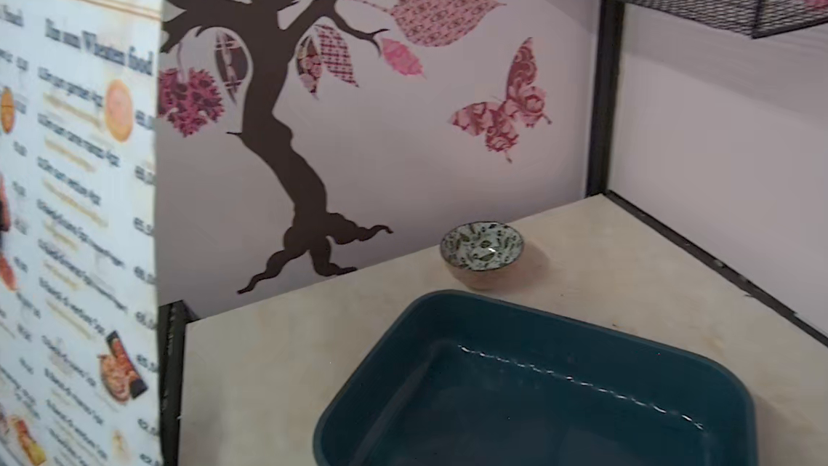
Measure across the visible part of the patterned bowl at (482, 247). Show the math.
Actual span ≈ 8.5 cm
Edge pixels: (462, 224), (501, 270)
Span in pixels = √((501 - 462)² + (270 - 224)²) = 60 px
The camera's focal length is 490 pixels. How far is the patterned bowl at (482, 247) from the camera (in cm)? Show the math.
Depth = focal length · actual span / span in pixels = 490 · 8.5 / 60 = 69.4 cm
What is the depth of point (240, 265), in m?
0.745
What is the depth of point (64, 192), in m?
0.143
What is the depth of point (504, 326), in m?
0.554
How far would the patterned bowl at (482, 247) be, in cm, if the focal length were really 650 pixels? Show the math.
Depth = focal length · actual span / span in pixels = 650 · 8.5 / 60 = 92.1 cm
